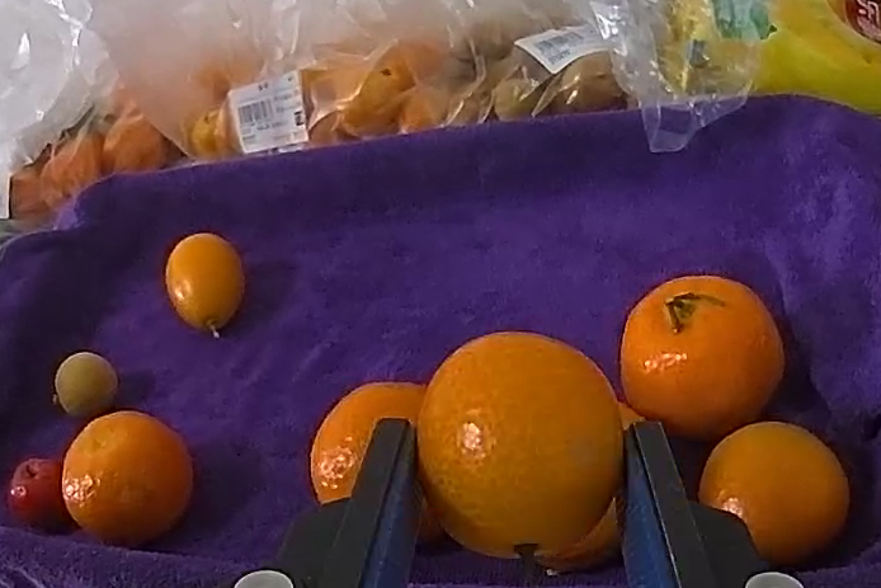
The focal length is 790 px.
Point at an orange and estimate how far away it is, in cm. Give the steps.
Location: (705, 357)
Edge pixels: (621, 357), (783, 357)
Span in the image = 783 - 621 = 162 px
Physical span: about 4.2 cm
Depth = focal length * physical span / span in the image = 790 * 4.2 / 162 = 20.5 cm
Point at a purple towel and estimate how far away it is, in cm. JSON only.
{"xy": [380, 254], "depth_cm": 31.2}
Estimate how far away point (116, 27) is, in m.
0.30
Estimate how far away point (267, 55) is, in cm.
37.5
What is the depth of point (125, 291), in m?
0.32
